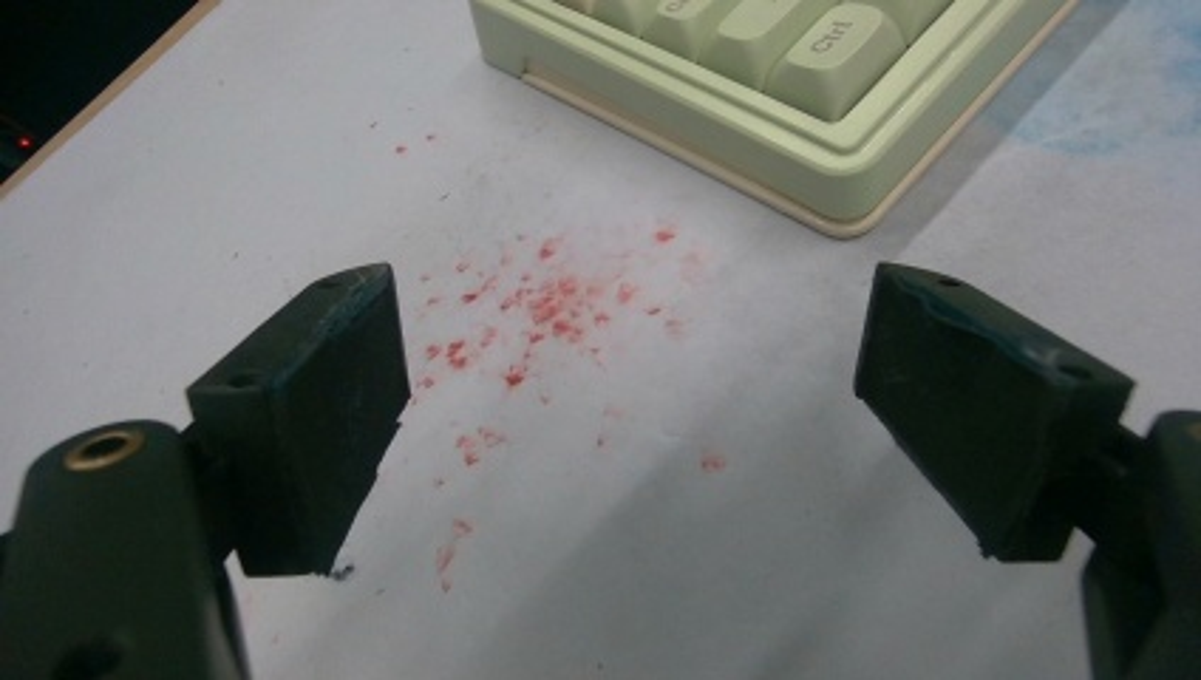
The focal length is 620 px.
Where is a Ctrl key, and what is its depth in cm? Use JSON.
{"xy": [831, 66], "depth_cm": 11.7}
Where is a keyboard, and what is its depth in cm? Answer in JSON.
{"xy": [805, 94], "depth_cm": 12.2}
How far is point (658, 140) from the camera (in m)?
0.16
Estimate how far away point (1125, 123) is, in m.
0.12
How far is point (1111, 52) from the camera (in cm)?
12.8
